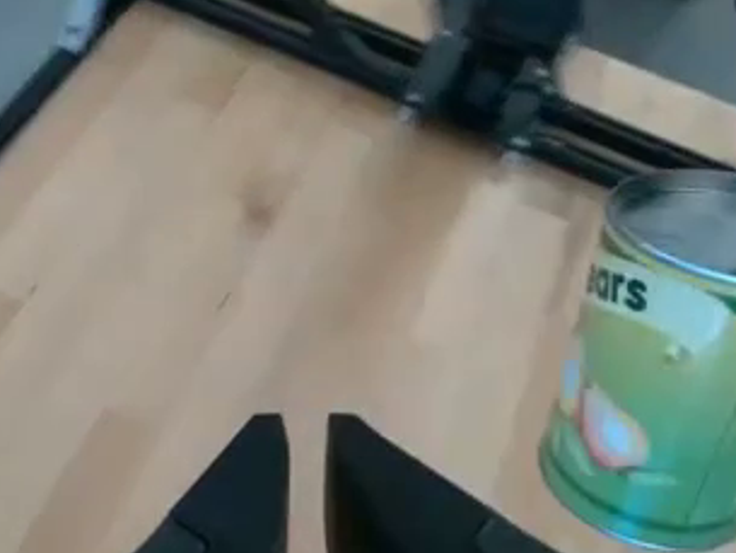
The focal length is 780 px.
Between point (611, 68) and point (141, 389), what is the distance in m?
0.625

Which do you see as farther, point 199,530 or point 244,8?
point 244,8

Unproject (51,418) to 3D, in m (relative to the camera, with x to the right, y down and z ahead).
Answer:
(-0.224, 0.101, 0.523)

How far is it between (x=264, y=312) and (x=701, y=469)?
417 mm

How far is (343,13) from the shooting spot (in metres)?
0.820

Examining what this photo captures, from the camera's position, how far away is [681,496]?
0.828ft

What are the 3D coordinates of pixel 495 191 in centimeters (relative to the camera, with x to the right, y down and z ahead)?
(11.3, -7.7, 76.2)

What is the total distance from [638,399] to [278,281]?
43.0 centimetres

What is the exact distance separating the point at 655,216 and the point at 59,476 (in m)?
0.419

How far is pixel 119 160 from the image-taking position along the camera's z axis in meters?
0.668

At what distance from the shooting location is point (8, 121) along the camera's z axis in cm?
65.4

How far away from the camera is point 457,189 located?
752mm

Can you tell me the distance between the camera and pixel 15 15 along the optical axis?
186.2 centimetres

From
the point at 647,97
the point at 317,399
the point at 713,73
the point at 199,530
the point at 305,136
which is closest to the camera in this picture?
the point at 199,530

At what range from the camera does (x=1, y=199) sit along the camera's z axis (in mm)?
614

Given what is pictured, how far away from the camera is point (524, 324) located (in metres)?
0.683

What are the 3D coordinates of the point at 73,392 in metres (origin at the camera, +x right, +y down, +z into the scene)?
(-0.213, 0.083, 0.538)

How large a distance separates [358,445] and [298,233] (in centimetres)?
58.4

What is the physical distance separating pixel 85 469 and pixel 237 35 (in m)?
0.475

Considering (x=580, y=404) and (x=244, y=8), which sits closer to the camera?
(x=580, y=404)

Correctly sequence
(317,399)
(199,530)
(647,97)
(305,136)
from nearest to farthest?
(199,530)
(317,399)
(305,136)
(647,97)

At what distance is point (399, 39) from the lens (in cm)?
81.9

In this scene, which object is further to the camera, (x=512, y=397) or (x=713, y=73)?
(x=713, y=73)
